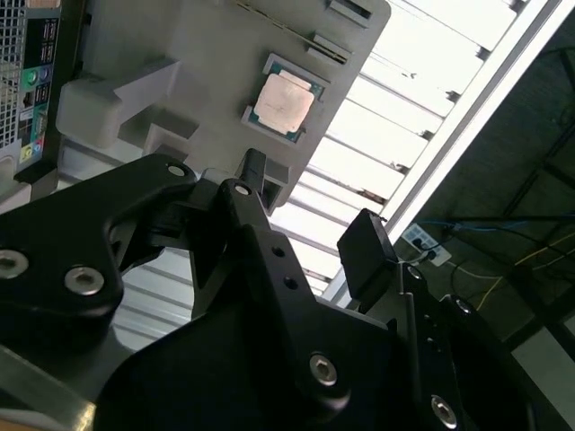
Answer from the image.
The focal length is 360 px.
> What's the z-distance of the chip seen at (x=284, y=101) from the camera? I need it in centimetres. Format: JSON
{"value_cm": 30.3}
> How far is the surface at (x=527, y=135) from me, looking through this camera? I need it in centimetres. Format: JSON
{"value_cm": 115.8}
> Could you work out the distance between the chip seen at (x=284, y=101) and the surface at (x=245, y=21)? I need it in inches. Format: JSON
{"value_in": 2.8}
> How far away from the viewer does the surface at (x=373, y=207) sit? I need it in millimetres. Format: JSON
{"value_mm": 378}
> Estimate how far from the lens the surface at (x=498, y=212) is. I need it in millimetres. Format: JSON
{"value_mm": 1292}
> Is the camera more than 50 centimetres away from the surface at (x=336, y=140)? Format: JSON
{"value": false}
